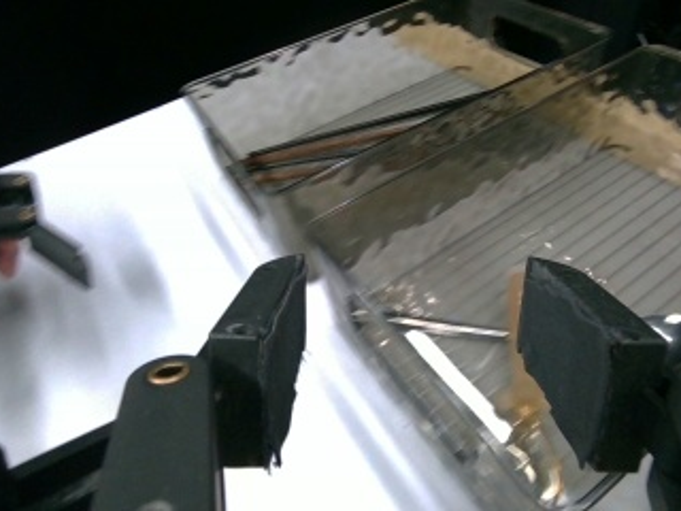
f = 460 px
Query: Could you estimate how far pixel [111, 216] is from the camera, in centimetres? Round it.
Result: ~37 cm
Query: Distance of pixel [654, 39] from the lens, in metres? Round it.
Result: ~1.24 m
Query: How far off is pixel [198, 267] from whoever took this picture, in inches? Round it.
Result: ~13 in
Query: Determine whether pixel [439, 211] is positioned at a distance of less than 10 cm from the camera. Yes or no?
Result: no
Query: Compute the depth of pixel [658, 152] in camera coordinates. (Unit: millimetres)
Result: ~305 mm
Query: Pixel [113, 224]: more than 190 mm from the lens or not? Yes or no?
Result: yes
